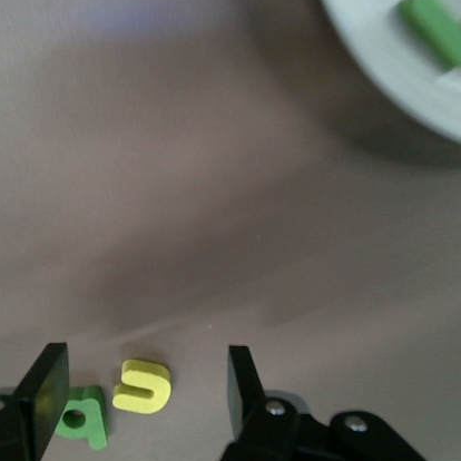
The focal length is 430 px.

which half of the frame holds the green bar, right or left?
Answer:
right
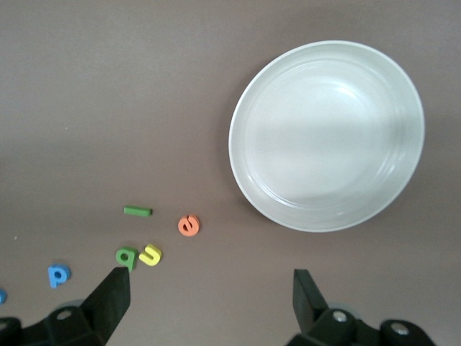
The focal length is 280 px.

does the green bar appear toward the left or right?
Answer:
left
